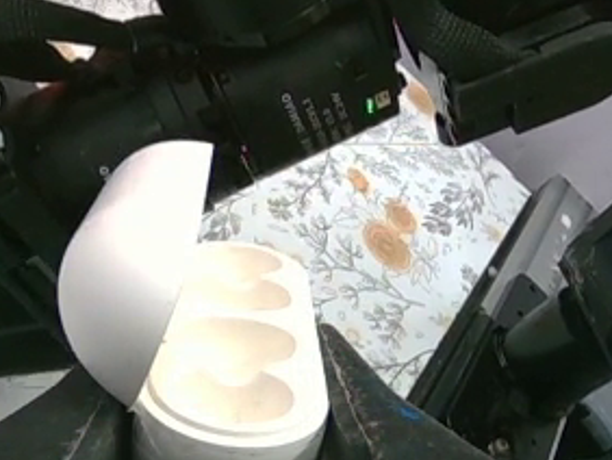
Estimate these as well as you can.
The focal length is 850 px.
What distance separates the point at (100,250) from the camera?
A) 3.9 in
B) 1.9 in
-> A)
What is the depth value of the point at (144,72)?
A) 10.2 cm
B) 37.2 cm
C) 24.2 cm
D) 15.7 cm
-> C)
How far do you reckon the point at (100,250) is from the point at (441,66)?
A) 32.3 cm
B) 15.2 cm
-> B)
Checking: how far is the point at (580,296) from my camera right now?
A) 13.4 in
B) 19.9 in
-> B)
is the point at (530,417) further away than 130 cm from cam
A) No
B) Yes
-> A)
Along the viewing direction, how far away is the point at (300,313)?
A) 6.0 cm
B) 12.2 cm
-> B)
